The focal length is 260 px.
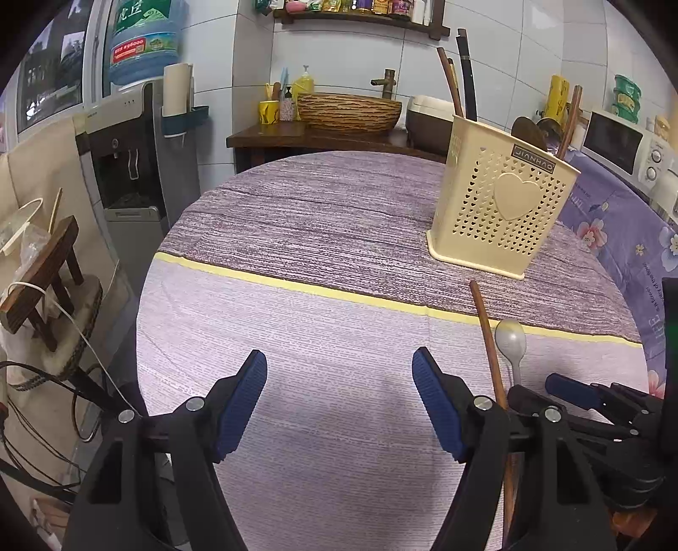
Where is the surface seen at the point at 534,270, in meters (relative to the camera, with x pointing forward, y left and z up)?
(0.286, -0.269, 0.020)

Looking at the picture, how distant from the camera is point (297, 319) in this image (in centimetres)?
20.0

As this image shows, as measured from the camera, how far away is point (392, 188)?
41.4 cm

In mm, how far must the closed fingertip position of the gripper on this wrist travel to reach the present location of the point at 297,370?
52

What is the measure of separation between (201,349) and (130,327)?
44.58 inches

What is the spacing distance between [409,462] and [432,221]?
0.306m

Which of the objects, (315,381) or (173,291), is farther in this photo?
(173,291)

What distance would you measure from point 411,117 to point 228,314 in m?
0.800

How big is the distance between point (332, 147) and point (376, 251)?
607 mm

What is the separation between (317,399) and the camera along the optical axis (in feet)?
0.504

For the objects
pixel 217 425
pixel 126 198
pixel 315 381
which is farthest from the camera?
pixel 126 198

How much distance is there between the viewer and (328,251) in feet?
0.872

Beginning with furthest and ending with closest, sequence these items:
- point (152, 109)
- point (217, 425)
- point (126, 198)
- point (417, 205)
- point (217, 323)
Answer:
1. point (126, 198)
2. point (152, 109)
3. point (417, 205)
4. point (217, 323)
5. point (217, 425)

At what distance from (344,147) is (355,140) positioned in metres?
0.043

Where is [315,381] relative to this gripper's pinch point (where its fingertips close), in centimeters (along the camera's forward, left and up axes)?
(3.3, 1.6, -2.9)

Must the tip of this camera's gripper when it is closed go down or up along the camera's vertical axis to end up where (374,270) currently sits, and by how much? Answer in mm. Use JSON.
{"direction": "up", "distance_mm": 49}

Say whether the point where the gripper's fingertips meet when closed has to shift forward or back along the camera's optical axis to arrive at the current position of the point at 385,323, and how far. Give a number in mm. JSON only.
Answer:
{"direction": "forward", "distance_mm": 74}

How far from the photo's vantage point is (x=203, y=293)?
209 millimetres

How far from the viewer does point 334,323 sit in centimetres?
20.1

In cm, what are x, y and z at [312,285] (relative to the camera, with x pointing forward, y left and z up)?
(22.9, 2.4, 0.0)

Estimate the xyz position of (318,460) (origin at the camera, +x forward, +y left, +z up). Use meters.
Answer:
(0.125, 0.012, -0.100)

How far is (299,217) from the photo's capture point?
31.2cm

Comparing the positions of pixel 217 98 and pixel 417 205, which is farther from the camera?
pixel 217 98

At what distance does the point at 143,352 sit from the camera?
0.512 feet

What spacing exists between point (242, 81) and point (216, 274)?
902mm

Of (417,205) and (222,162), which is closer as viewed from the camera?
(417,205)

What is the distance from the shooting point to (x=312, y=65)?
0.868 metres
